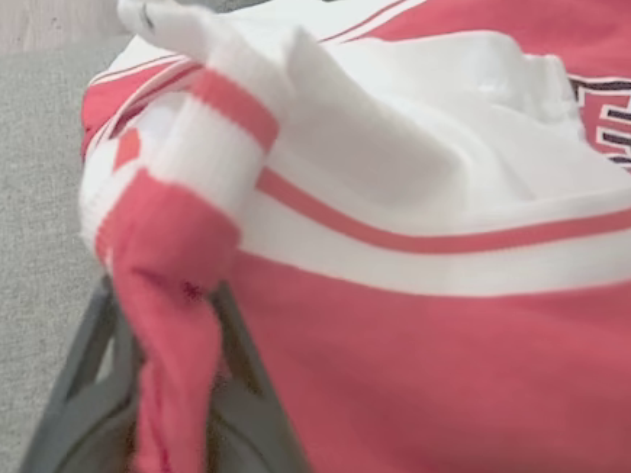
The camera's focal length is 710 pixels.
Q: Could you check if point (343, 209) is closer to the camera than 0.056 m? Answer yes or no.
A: No.
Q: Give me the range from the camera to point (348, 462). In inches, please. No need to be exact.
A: 5
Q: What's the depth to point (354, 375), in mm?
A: 118
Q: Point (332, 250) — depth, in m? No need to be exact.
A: 0.12
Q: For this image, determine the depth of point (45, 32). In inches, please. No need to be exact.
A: 42
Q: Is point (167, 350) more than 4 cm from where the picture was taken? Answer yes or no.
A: Yes.
